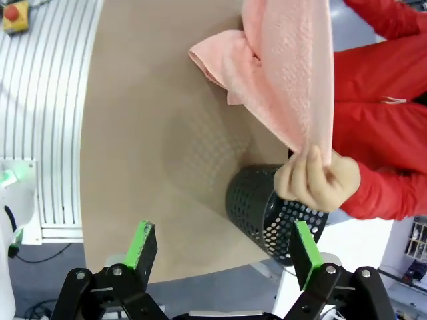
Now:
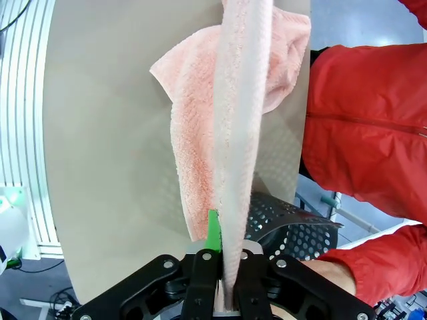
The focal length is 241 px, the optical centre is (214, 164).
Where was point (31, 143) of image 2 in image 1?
[50, 117]
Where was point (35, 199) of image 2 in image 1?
[44, 176]
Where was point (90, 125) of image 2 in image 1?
[131, 94]
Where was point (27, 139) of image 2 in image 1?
[46, 113]
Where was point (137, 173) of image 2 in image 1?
[167, 140]
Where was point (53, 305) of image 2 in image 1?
[28, 319]
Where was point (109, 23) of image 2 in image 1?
[153, 15]
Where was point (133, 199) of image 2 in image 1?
[161, 165]
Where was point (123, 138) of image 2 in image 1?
[158, 108]
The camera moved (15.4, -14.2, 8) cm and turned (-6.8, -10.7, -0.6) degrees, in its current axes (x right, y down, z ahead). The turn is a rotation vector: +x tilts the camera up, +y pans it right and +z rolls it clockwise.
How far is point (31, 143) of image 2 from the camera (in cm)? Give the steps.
Same point in image 1: (50, 117)
Lens distortion: too large to triangulate
Estimated depth ≈ 51.5 cm
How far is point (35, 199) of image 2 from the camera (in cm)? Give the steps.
Same point in image 1: (44, 176)
Lens distortion: too large to triangulate
Estimated depth ≈ 54.9 cm
